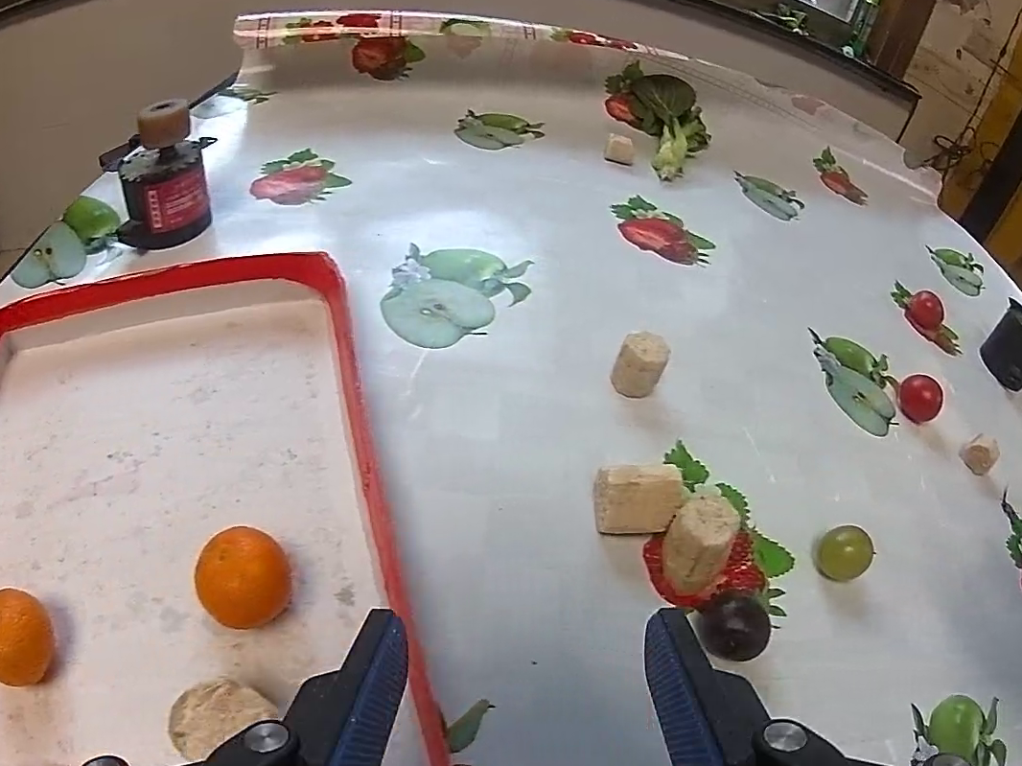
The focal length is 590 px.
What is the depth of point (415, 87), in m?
0.49
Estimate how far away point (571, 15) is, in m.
1.00
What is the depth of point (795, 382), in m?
0.33
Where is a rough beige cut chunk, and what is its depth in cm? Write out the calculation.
Position in the image: (631, 497)
Opposite edges: (593, 500), (684, 498)
Size in pixels = √((684 - 593)² + (500 - 498)²) = 91 px
Actual size ≈ 3.7 cm
Distance from the camera = focal length × actual size / size in pixels = 590 × 3.7 / 91 = 24.0 cm
